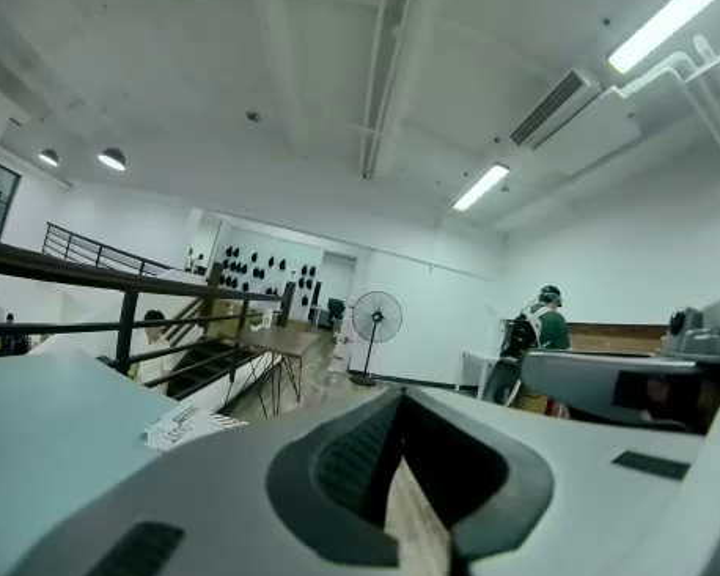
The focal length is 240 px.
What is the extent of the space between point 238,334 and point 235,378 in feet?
3.052

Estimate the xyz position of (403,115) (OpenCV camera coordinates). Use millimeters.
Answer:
(473, -2105, 2438)

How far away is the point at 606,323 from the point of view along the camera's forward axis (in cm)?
171.7

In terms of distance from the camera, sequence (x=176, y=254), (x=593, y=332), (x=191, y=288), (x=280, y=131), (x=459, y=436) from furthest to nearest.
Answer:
(x=176, y=254) > (x=280, y=131) > (x=593, y=332) > (x=191, y=288) > (x=459, y=436)

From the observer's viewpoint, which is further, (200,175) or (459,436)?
(200,175)

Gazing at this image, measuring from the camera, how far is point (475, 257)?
154.25 inches

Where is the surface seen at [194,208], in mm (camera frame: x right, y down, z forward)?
(-3292, -1481, 4124)

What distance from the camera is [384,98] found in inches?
82.15

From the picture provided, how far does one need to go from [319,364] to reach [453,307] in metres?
2.508

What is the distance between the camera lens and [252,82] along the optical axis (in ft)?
7.954

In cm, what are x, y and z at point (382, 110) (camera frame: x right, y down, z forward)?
(20.6, -203.1, 230.2)

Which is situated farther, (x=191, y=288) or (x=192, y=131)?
(x=192, y=131)

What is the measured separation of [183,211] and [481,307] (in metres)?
6.025

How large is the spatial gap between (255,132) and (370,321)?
3.852 metres

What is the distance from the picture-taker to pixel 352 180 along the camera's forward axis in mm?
3948

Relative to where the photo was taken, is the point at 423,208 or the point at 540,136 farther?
the point at 423,208

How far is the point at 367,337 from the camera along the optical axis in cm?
367.1

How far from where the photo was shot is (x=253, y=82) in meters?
2.414

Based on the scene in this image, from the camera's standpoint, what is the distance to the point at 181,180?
3.700 meters

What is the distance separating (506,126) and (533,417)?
3.077m

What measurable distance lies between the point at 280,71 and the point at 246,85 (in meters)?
0.755

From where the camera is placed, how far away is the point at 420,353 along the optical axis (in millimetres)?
3832

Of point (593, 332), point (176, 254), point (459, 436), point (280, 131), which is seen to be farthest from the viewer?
point (176, 254)
